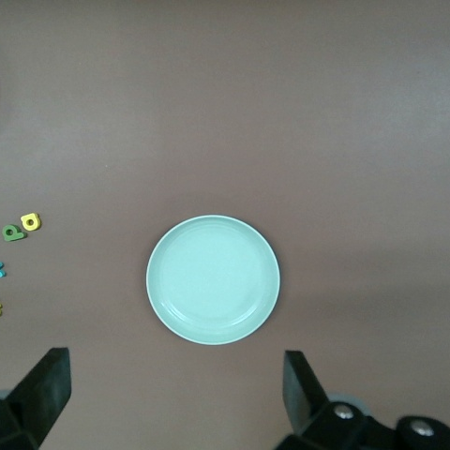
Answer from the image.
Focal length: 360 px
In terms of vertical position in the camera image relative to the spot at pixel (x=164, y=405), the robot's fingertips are further up.
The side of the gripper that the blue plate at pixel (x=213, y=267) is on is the right.
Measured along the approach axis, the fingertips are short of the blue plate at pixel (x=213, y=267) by 39 centimetres.
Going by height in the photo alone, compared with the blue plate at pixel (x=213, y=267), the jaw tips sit lower.
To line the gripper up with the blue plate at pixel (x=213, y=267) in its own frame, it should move 3 centimetres to the right and 5 centimetres down.
